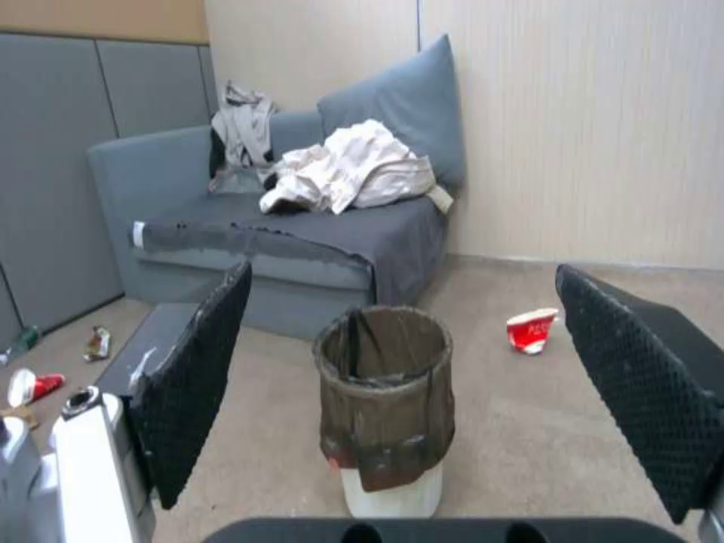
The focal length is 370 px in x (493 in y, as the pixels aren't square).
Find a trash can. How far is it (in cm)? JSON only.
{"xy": [380, 357], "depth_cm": 79.0}
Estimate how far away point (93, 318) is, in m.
1.668
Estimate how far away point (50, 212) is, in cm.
157.8
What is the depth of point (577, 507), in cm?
66.5
